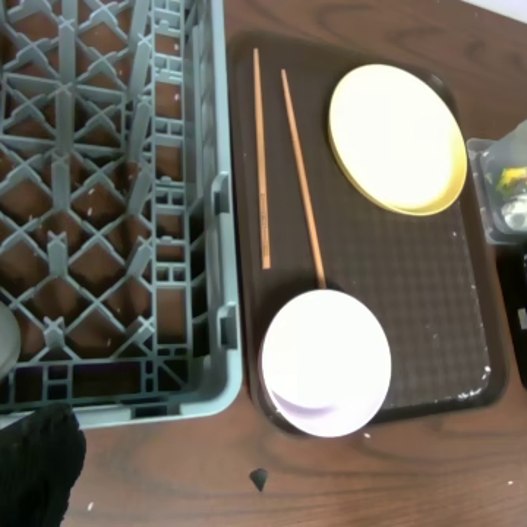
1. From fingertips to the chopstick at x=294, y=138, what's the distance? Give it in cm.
roughly 42.7 centimetres
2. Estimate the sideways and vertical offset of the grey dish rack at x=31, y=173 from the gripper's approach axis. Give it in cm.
left by 20.8 centimetres / down by 2.5 centimetres
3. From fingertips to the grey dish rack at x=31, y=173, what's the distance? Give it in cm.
roughly 35.6 centimetres
